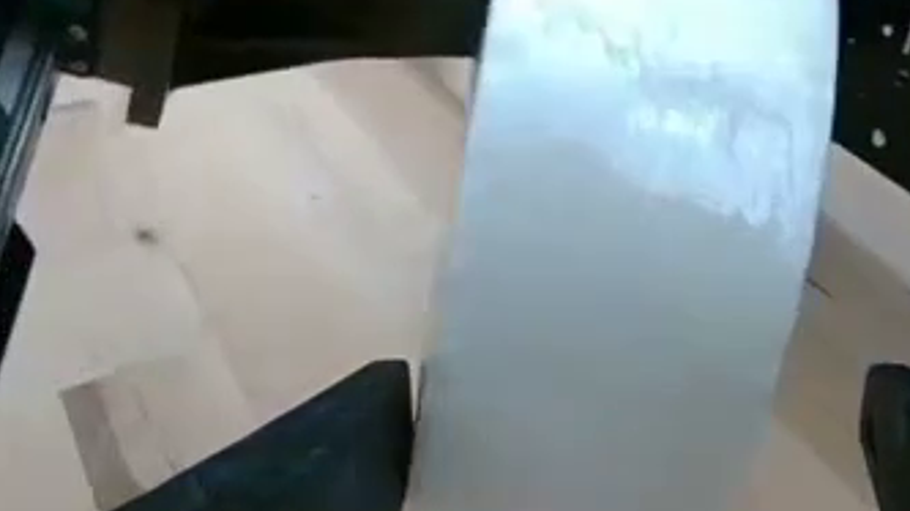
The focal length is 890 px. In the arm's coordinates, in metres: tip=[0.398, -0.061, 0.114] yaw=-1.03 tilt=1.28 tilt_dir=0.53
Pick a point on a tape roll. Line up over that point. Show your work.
Tape roll: pixel (657, 56)
Where the gripper would land: (639, 389)
Error right in the picture ≈ -0.002 m
Error up in the picture ≈ 0.007 m
Picture right, in the arm's axes = (cos(yaw), sin(yaw)) = (cos(-1.03), sin(-1.03)) = (0.515, -0.857)
Picture up, in the arm's axes = (-sin(yaw), cos(yaw)) = (0.857, 0.515)
Move = error right × picture right + error up × picture up = -0.002 × (0.515, -0.857) + 0.007 × (0.857, 0.515) = (0.005, 0.005) m
Goal = tip + move = (0.398, -0.061) + (0.005, 0.005) = (0.403, -0.056) m
Length of the move = √(0.005² + 0.005²) = 0.007 m
Lined up already (within 0.02 m)? 0.007 < 0.02, so yes
